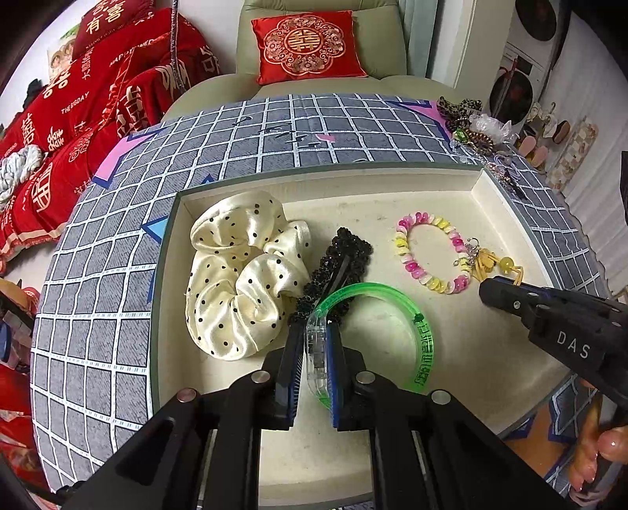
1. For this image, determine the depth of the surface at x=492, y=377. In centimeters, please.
Its depth is about 12.4 cm.
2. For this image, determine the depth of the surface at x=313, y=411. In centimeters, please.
Its depth is about 12.0 cm.
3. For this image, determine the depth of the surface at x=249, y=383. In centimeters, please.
Its depth is about 7.2 cm.
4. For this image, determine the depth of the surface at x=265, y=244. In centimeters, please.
Its depth is about 13.6 cm.
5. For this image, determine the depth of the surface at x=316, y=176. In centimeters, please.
Its depth is about 18.0 cm.
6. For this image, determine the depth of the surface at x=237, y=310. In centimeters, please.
Its depth is about 12.2 cm.
